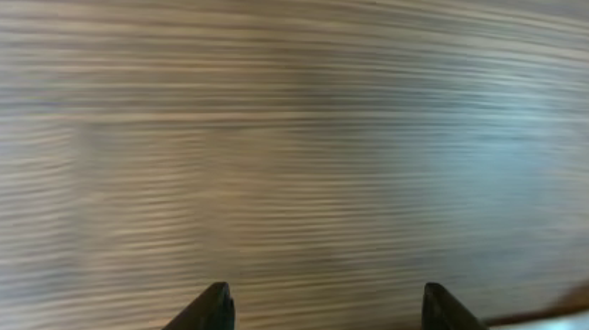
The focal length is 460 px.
- the point at <135, 261> range from camera: 14.5 centimeters
- the point at <222, 36> range from camera: 14.2 centimeters
- the point at <165, 231> range from camera: 14.6 centimeters
- the point at <171, 58> range from camera: 13.9 centimeters
- the point at <395, 19> range from camera: 15.8 centimeters
- the point at <339, 170> range from camera: 16.0 centimeters
- real distance the point at <339, 170> to the point at <165, 231>: 6.0 centimeters
